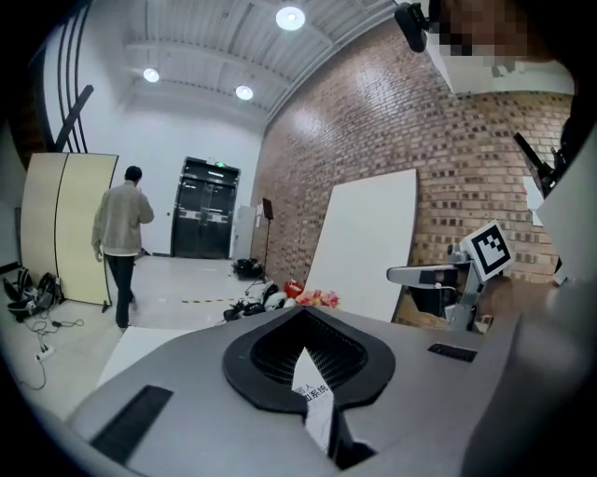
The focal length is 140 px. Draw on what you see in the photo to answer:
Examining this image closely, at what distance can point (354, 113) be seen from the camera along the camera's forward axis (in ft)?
4.653

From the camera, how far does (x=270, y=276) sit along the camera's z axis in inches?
112.52

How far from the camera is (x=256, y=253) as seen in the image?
12.011ft

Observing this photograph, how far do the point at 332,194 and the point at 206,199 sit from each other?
173.76 inches

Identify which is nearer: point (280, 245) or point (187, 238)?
point (280, 245)

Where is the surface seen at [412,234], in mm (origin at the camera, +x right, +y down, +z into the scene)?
(737, -20, 796)

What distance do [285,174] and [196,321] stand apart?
2874 millimetres

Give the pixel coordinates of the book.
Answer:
[313,398]

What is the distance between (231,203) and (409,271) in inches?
208.09

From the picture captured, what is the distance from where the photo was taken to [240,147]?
4439 mm

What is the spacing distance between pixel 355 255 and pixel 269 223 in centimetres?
193.3

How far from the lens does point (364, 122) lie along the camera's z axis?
1309 mm

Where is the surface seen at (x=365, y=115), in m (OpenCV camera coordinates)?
(0.760, -1.460, 1.293)

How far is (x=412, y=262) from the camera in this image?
906 mm

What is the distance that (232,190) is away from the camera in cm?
456.4

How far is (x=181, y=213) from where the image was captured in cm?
367.1

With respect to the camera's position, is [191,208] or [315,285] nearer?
[315,285]

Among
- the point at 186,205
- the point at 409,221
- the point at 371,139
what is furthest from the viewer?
the point at 186,205
